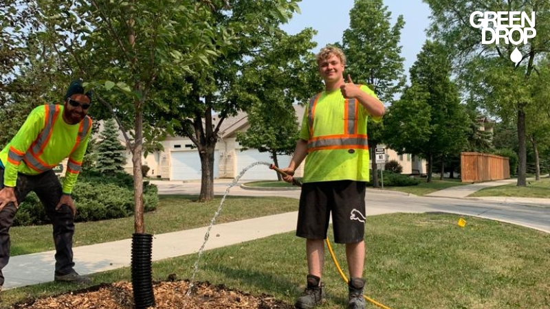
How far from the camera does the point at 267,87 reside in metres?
13.3

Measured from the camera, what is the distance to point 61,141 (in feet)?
12.8

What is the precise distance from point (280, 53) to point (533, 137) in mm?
32810

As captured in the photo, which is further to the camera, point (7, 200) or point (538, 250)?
point (538, 250)

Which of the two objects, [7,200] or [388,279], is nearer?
[7,200]

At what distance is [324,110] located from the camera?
12.0ft

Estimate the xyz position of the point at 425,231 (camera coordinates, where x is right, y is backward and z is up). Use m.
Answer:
(2.72, -7.98, -1.38)

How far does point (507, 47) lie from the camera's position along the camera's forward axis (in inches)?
914

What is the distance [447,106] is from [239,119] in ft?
65.5

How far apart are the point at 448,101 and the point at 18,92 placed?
2473 cm

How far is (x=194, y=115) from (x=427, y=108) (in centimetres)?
1523

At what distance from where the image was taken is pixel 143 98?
3324 millimetres

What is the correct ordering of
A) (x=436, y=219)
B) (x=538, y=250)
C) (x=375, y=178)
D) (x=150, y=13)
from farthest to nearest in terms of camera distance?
(x=375, y=178), (x=436, y=219), (x=538, y=250), (x=150, y=13)

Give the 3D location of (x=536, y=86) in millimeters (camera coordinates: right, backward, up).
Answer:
(12817, -21703, 3352)

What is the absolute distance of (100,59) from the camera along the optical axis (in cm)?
355

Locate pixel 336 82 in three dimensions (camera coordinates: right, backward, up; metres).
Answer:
(0.51, -3.69, 0.60)

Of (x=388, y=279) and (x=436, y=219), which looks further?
(x=436, y=219)

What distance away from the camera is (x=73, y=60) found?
3.70 m

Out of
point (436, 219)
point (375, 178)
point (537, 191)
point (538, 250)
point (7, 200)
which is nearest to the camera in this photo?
point (7, 200)

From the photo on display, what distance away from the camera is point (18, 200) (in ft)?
13.0

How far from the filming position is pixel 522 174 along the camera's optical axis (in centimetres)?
2305

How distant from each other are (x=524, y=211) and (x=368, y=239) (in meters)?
9.28

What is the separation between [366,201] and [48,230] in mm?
11016
